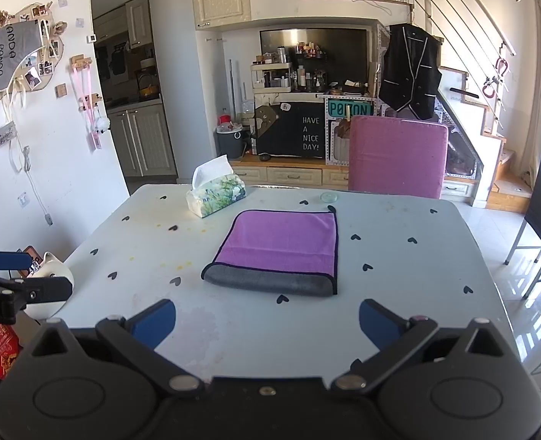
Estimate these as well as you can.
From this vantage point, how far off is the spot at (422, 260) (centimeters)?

Roughly 61 cm from the viewpoint.

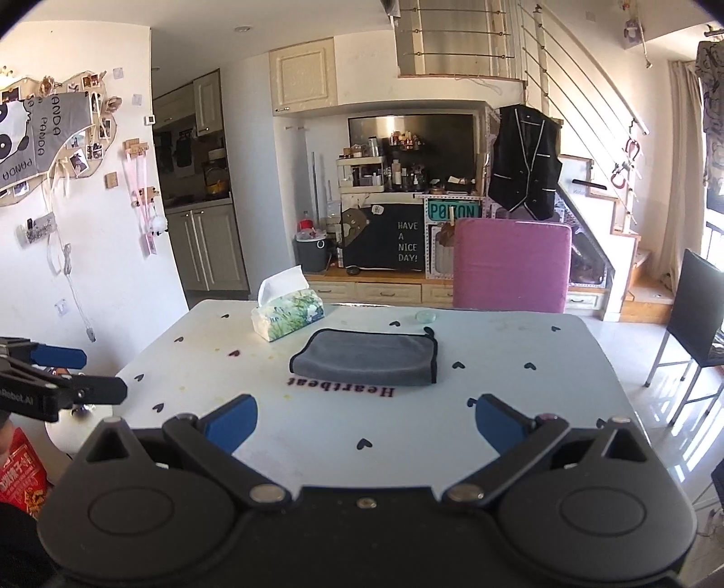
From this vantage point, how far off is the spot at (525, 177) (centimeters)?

Roughly 176 cm from the viewpoint.

